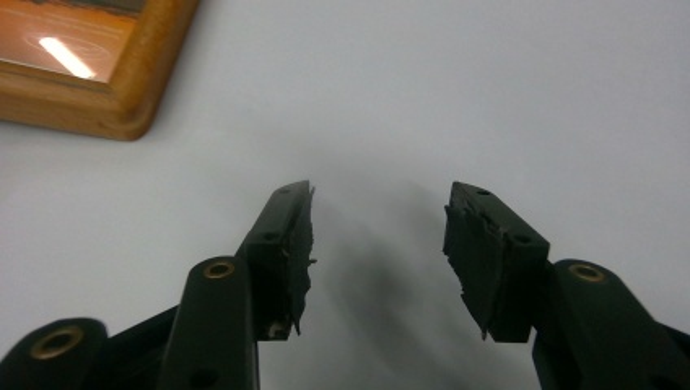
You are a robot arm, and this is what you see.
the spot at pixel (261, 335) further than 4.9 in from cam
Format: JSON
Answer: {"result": false}
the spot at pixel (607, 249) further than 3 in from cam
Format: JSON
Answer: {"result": true}
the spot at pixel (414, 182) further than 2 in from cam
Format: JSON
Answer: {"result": true}
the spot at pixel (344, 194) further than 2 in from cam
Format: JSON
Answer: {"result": true}
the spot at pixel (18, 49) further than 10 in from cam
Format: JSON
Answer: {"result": false}
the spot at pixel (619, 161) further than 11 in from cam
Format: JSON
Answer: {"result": false}
